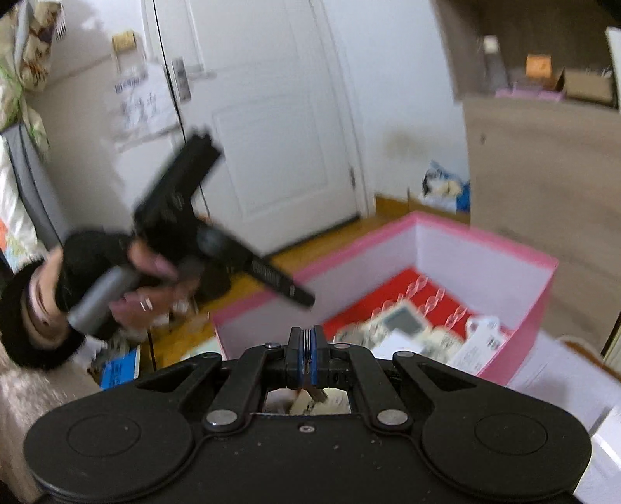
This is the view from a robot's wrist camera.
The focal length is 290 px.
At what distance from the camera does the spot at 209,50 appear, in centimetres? 93.3
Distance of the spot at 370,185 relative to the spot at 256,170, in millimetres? 663
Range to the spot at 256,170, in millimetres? 1246
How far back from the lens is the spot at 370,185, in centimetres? 155.0
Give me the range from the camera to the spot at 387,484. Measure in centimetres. 3.8
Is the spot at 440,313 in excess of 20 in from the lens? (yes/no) No
